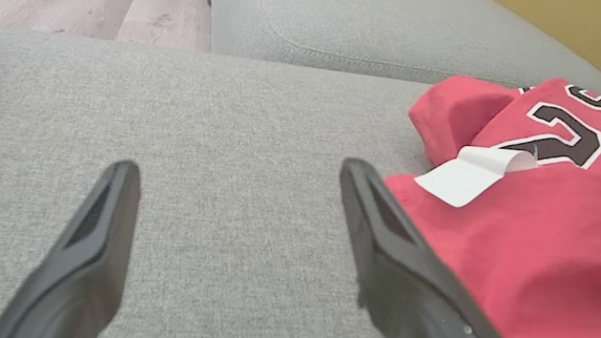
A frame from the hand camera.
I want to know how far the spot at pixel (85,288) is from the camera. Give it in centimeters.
It's 7.3 cm away.
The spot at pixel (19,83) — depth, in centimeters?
Roughly 30.8 cm.
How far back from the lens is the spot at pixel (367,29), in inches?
The camera is 27.2 in from the spot at pixel (367,29).
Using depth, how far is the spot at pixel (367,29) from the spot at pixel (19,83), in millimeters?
Estimated: 485 mm.
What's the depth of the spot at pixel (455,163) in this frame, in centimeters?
That's 26.5 cm.
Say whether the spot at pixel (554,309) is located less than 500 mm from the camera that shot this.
Yes
